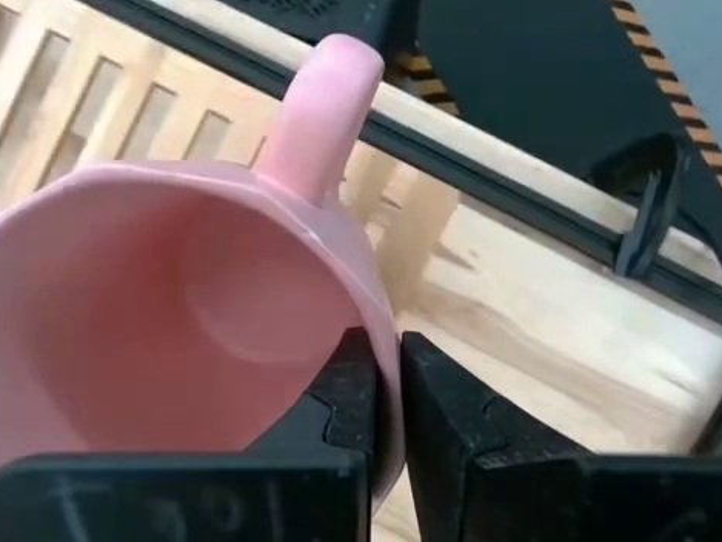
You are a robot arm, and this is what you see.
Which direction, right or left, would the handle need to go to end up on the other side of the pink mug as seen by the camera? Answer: left
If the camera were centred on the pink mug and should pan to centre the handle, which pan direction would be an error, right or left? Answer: left
